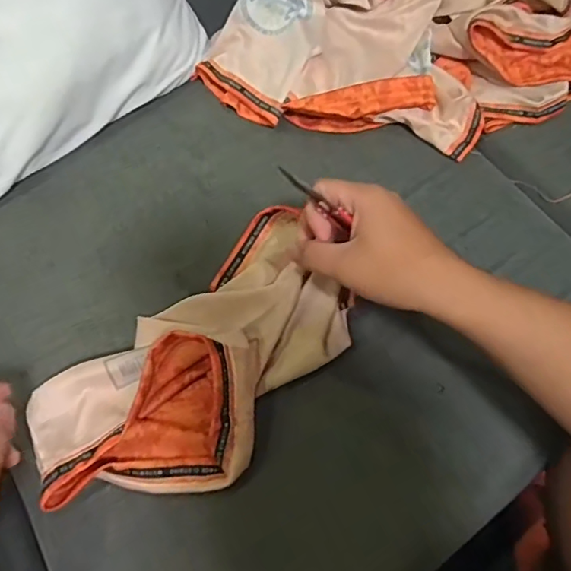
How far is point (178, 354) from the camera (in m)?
0.384
